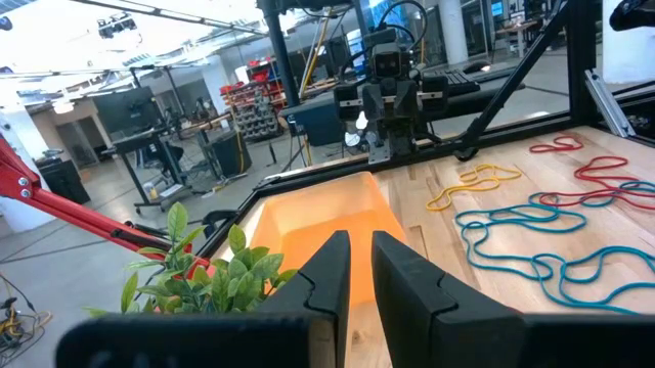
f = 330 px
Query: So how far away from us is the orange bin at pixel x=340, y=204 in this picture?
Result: About 47.4 centimetres from the camera.
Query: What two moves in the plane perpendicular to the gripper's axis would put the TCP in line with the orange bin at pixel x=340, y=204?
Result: Shift 0.3 centimetres right and 13.0 centimetres down.
